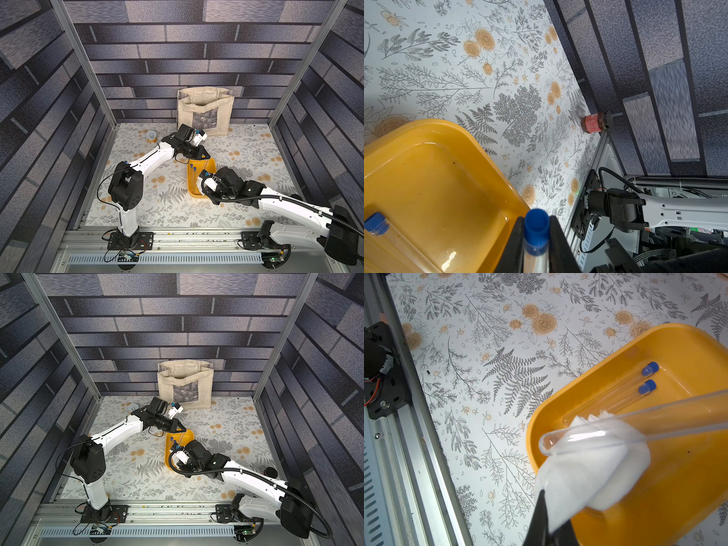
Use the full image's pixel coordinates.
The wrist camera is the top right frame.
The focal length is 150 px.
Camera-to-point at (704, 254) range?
Its depth is about 19.3 cm.

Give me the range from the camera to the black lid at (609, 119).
It's 48.4 cm away.

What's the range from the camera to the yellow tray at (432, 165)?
Its depth is about 19.7 cm.

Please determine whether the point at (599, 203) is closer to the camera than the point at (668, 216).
nope

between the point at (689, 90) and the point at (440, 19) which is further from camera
I think the point at (689, 90).

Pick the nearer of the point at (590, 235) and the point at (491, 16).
The point at (491, 16) is in front.

